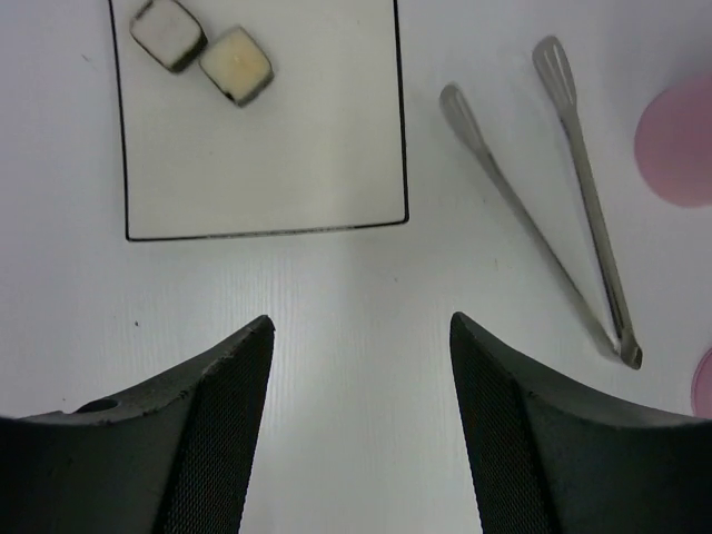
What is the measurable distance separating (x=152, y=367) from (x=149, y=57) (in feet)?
0.803

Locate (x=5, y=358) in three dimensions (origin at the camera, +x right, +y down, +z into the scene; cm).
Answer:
(-28.5, 7.2, 34.4)

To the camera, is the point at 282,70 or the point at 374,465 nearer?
the point at 282,70

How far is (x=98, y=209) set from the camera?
0.343m

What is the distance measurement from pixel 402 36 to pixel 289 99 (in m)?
0.106

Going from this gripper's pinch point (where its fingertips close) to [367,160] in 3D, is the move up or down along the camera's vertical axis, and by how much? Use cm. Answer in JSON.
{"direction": "up", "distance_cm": 10.5}

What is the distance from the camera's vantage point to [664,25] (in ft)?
1.192

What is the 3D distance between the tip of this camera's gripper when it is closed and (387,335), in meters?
0.216

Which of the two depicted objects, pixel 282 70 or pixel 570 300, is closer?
pixel 282 70

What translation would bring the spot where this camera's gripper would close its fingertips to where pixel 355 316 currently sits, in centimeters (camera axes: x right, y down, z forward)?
(-0.4, 2.0, 20.9)

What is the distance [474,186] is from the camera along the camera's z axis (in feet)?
1.181

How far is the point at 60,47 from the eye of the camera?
336mm

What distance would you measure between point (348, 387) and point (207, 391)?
0.283 meters

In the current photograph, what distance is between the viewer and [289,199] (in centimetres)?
34.6

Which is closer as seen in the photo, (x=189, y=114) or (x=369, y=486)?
(x=189, y=114)

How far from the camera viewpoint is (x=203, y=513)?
0.086 m

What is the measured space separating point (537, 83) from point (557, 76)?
0.019 meters

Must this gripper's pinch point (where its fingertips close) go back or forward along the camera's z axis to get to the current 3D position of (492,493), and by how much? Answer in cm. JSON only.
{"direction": "back", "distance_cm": 4.8}

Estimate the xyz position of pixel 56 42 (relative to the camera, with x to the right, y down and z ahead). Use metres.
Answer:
(-0.238, -0.176, 0.335)

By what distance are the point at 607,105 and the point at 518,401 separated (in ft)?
1.213

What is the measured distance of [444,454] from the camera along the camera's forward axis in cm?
36.8

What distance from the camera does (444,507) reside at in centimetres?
37.0

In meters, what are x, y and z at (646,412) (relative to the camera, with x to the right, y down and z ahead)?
(0.048, 0.024, 0.073)

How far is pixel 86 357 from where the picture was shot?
34.8cm

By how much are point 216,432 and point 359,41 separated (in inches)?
13.04
